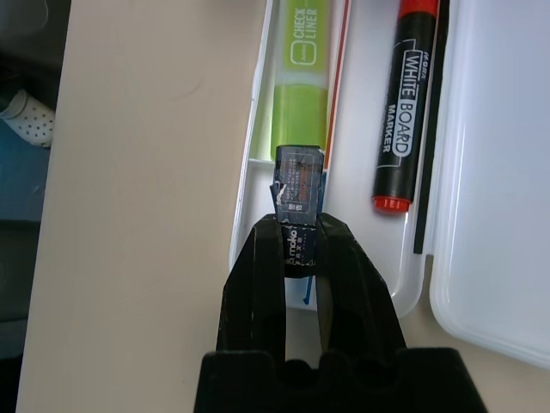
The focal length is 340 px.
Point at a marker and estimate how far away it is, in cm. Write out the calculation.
Location: (409, 73)
Endpoints: (386, 102), (424, 108)
Apparent span = √((424 - 386)² + (108 - 102)²) = 38 px
Actual span ≈ 1.7 cm
Depth = focal length × actual span / apparent span = 340 × 1.7 / 38 = 15.2 cm
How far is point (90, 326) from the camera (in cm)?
15.4
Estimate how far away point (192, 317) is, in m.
0.155
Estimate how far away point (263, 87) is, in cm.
16.0
